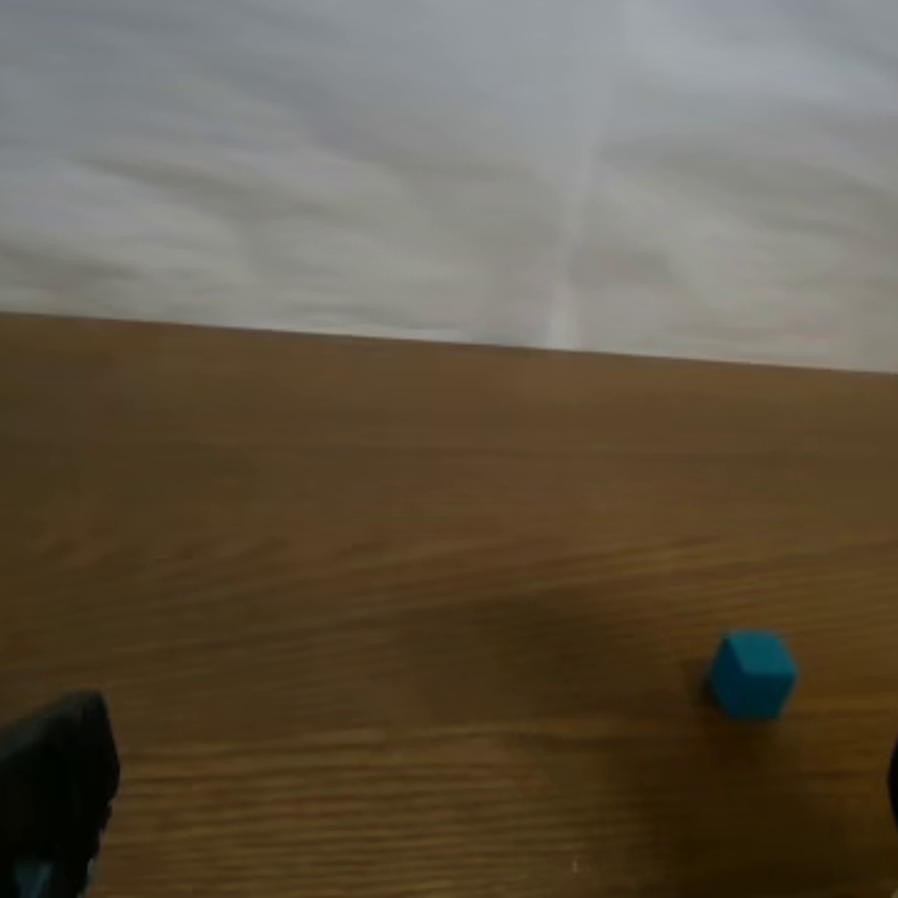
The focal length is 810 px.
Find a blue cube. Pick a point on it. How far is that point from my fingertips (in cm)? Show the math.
Where the fingertips would meet: at (494, 750), depth ≈ 9.6 cm
Blue cube: at (752, 674), depth ≈ 34.4 cm
Forward = object depth - fingertip depth = 34.4 - 9.6 = 24.8 cm
Right of the fingertips ≈ 11.0 cm
Down from the fingertips ≈ 6.0 cm
Straight-line distance = √(forward² + right² + down²) = √(24.8² + 11.0² + 6.0²) = 27.8 cm
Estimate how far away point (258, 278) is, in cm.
59.2
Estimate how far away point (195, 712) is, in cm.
30.5
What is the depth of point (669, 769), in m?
0.322
